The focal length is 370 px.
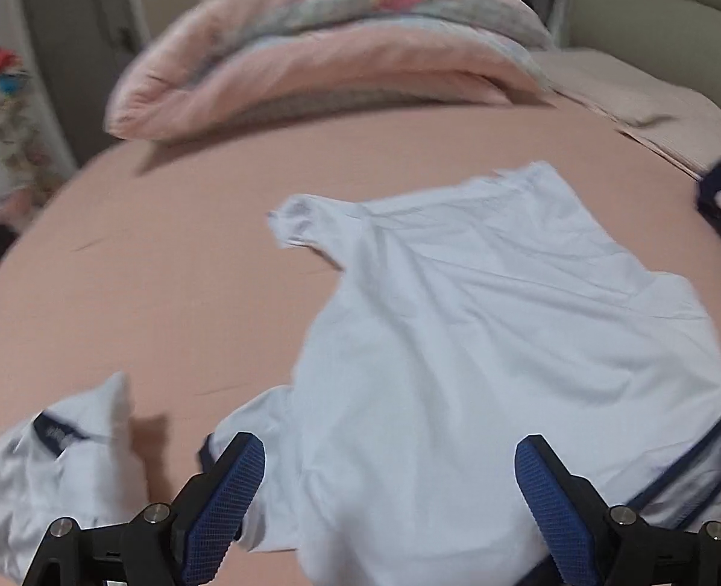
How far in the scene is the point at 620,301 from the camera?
0.215 metres

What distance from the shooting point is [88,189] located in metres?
0.802

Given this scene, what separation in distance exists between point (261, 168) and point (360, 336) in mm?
436

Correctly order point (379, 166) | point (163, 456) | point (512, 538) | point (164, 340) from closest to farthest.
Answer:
point (512, 538) → point (163, 456) → point (164, 340) → point (379, 166)

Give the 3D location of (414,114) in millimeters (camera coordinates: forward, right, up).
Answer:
(664, 98, 351)

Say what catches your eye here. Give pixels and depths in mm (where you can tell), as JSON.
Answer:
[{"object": "folded white garment", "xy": [50, 485]}, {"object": "rolled pink duvet", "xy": [333, 44], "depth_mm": 587}]

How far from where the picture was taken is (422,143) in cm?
54.6

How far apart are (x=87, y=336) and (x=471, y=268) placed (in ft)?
1.400

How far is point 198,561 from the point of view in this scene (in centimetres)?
6.2

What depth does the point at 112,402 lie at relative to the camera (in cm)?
20.4

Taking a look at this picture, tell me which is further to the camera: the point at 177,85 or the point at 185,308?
the point at 177,85

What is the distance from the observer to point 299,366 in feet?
0.810

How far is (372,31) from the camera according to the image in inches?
22.90

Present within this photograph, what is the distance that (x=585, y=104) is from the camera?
0.681m

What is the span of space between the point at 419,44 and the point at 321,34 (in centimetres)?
19.2

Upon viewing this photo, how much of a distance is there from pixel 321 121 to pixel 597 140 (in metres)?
0.537

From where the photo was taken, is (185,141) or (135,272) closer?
(135,272)

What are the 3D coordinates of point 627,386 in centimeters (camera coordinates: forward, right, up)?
(17.2, 15.6, -5.1)
